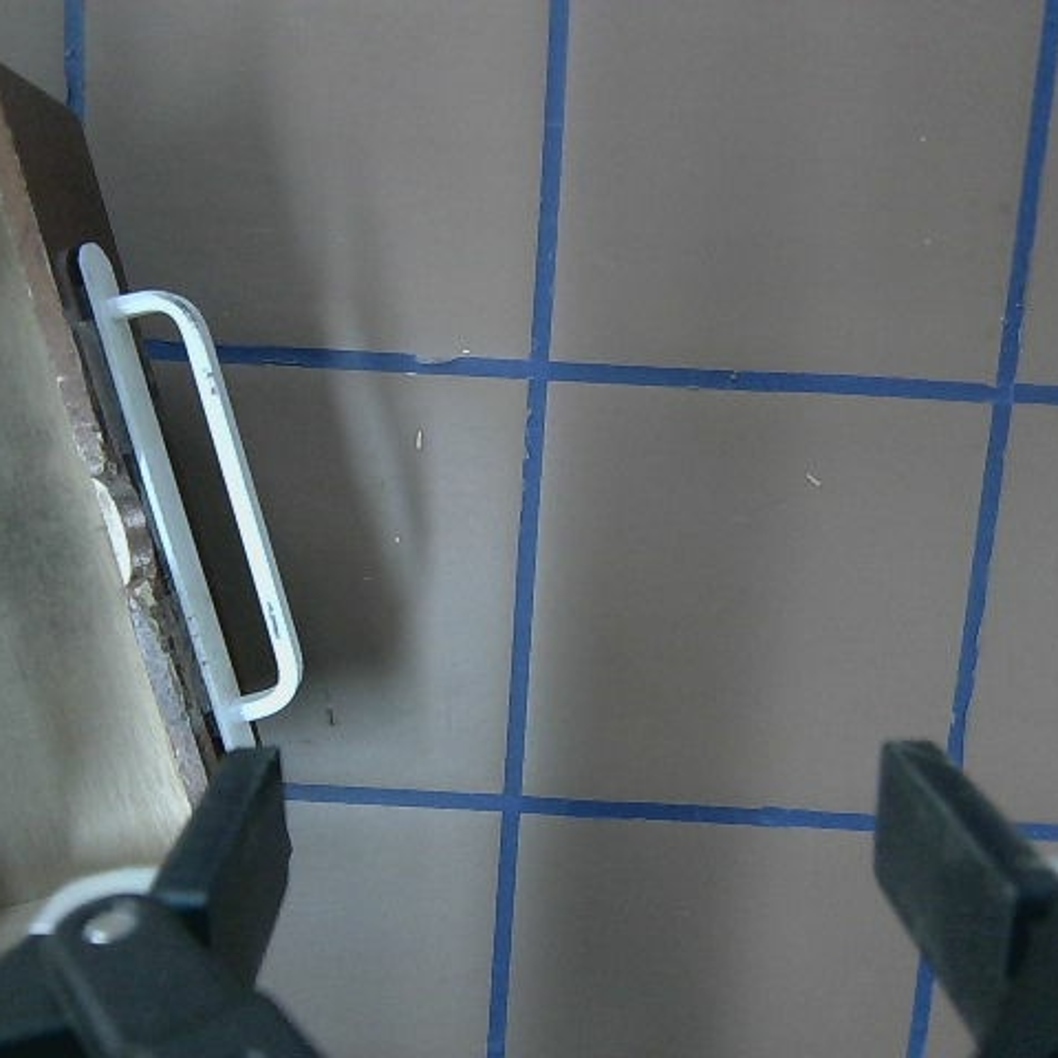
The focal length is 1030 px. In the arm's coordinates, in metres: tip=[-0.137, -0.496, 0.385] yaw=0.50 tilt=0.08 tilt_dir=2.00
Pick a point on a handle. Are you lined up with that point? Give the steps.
Handle: at (113, 307)
Where the gripper would land: (540, 504)
Offset right in the picture ≈ -0.154 m
Offset up in the picture ≈ 0.090 m
Picture right, in the arm's axes = (cos(yaw), sin(yaw)) = (cos(0.50), sin(0.50)) = (0.878, 0.479)
Picture up, in the arm's axes = (-sin(yaw), cos(yaw)) = (-0.479, 0.878)
Move = offset right × picture right + offset up × picture up = -0.154 × (0.878, 0.479) + 0.090 × (-0.479, 0.878) = (-0.178, 0.005) m
Goal = tip + move = (-0.137, -0.496) + (-0.178, 0.005) = (-0.315, -0.491) m
Length of the move = √((-0.178)² + 0.005²) = 0.178 m
Lined up (within 0.02 m)? 0.178 ≥ 0.02, so no
